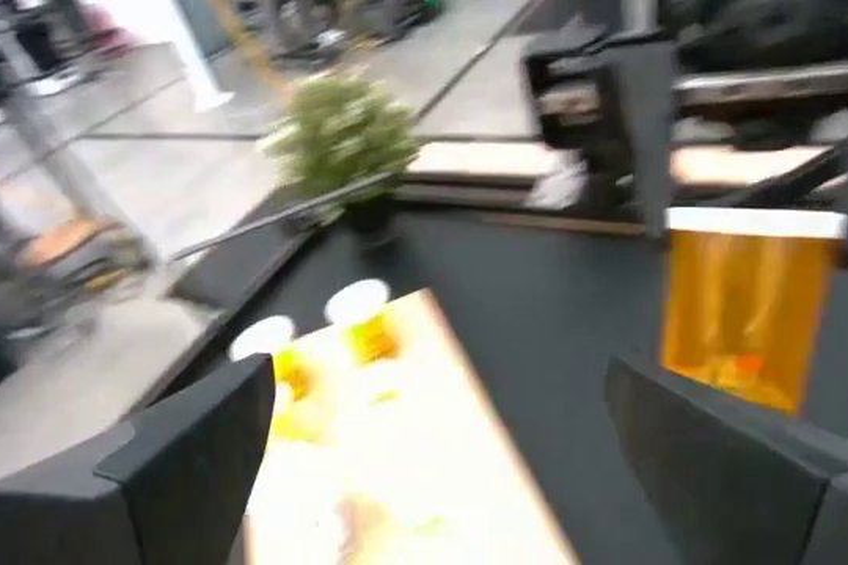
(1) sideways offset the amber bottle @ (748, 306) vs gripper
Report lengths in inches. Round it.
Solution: 4 in right, approximately.
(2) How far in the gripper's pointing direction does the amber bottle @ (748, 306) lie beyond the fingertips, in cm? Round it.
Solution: About 4 cm, forward only.
